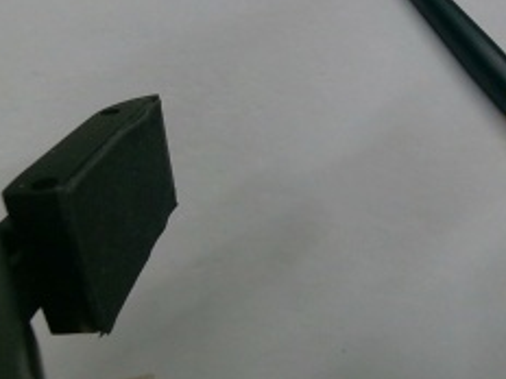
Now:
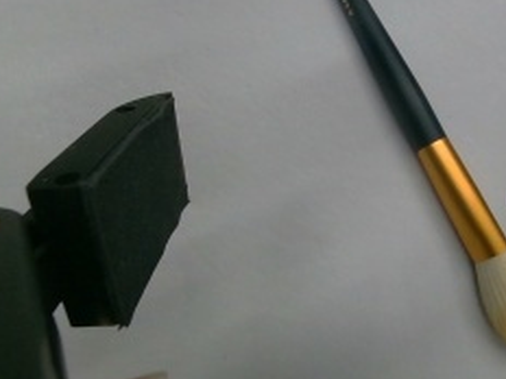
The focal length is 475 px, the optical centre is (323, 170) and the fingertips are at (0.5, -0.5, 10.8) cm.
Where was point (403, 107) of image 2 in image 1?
[482, 68]
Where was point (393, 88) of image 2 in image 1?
[469, 51]
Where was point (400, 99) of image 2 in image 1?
[477, 61]
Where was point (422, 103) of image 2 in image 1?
[502, 60]
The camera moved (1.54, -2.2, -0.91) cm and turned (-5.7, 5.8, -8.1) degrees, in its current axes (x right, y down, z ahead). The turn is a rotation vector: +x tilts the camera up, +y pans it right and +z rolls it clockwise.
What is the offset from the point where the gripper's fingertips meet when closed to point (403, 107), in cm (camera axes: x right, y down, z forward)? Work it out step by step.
Same point in image 1: (482, 68)
Lens distortion: small
Corrected for the turn = (482, 68) rotated by (5.7, -5.8, 8.1) degrees = (449, 42)
Parallax in y = 42 - 107 = -65 px
Pixels from centre = 42 - 170 = -128 px
Depth = (focal length * move down - pixels from centre * move ahead) / parallax = (475 * (-2.2) - (-128) * (-0.91)) / (-65) = (-1045 - 116.48) / (-65) = -1161.48 / (-65) = 17.9 cm
Right of the camera = (x - centre x) * depth / focal length = (403 - 323) * 17.9 / 475 = 3.0 cm
Down from the camera = (y - centre y) * depth / focal length = (107 - 170) * 17.9 / 475 = -2.4 cm
From the fingertips = (right, down, depth) - fingertips = (3.0, -2.4, 17.9) - (0.5, -0.5, 10.8) = (2.5, -1.9, 7.1) cm
Is that point where the fingertips would close? no
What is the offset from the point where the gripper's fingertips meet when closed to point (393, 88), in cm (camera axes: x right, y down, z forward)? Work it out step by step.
Same point in image 1: (469, 51)
Lens distortion: small
Corrected for the turn = (469, 51) rotated by (5.7, -5.8, 8.1) degrees = (440, 22)
Parallax in y = 22 - 88 = -66 px
Pixels from centre = 22 - 170 = -148 px
Depth = (focal length * move down - pixels from centre * move ahead) / parallax = (475 * (-2.2) - (-148) * (-0.91)) / (-66) = (-1045 - 134.68) / (-66) = -1179.68 / (-66) = 17.9 cm
Right of the camera = (x - centre x) * depth / focal length = (393 - 323) * 17.9 / 475 = 2.6 cm
Down from the camera = (y - centre y) * depth / focal length = (88 - 170) * 17.9 / 475 = -3.1 cm
From the fingertips = (right, down, depth) - fingertips = (2.6, -3.1, 17.9) - (0.5, -0.5, 10.8) = (2.1, -2.6, 7.1) cm
Is that point where the fingertips would close? no
